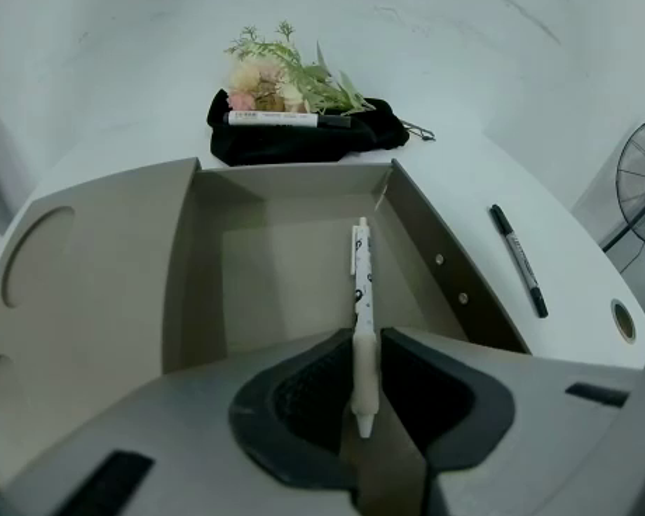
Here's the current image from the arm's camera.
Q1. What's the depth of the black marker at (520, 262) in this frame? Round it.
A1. ~0.16 meters

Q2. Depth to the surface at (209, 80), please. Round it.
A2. ~0.26 meters

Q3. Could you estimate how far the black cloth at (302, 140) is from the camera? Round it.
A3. ~0.20 meters

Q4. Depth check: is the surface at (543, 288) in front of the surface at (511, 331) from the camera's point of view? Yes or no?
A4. no

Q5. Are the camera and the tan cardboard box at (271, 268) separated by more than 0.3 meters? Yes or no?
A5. no

